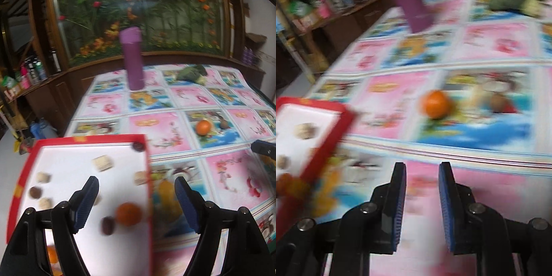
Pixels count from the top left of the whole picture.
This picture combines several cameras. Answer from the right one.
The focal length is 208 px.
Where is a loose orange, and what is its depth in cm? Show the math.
Position in the image: (437, 104)
Edge pixels: (424, 115), (448, 96)
Apparent span = √((448 − 424)² + (115 − 96)²) = 31 px
True span ≈ 3.3 cm
Depth = focal length × true span / apparent span = 208 × 3.3 / 31 = 22.1 cm
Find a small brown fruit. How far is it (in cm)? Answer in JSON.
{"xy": [497, 101], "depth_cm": 20.3}
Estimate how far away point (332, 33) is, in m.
1.582
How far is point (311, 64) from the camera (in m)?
2.125
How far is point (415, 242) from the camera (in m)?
0.152
